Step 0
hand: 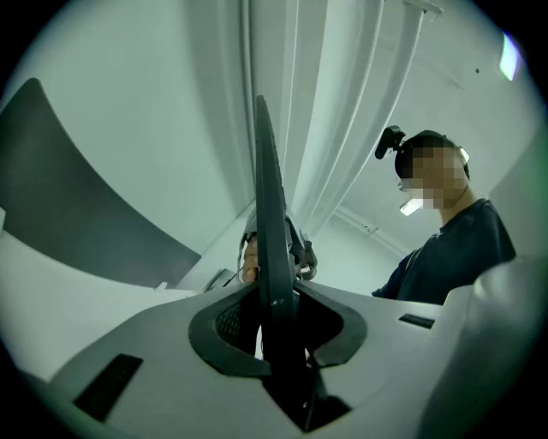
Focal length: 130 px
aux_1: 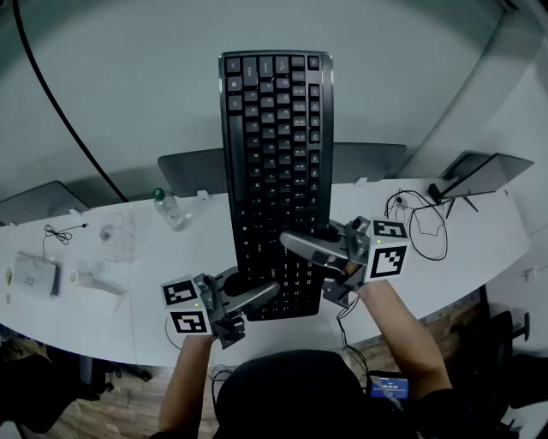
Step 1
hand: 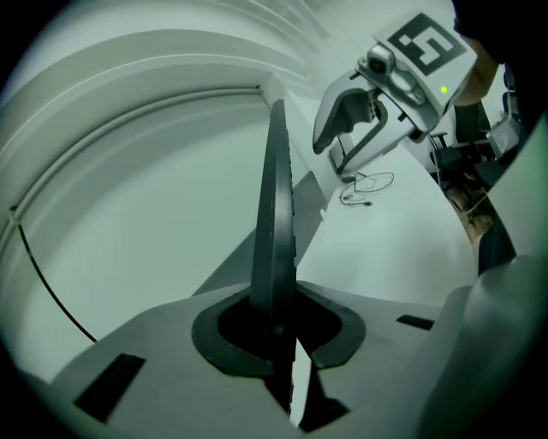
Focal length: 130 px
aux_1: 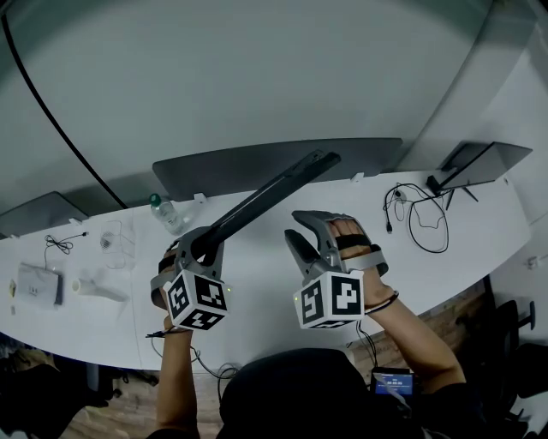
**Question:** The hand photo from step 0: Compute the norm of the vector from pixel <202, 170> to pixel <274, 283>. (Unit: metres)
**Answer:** 0.739

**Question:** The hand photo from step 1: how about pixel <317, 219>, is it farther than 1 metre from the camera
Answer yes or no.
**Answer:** no

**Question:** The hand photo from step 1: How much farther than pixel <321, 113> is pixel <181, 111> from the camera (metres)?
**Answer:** 0.354

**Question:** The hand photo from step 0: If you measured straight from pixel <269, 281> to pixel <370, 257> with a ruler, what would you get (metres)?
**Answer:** 3.172

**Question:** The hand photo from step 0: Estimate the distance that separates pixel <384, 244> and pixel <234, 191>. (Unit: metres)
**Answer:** 3.425

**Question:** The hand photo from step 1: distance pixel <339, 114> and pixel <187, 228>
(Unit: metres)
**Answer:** 0.582

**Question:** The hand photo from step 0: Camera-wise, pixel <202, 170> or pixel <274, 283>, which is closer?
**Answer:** pixel <274, 283>

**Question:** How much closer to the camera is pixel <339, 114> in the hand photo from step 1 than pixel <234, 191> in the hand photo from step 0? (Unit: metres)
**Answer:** 0.872

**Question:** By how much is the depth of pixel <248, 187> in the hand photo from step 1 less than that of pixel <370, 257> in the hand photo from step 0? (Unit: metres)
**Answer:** 1.666

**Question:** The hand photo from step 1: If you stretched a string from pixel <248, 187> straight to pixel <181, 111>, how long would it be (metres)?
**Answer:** 0.567

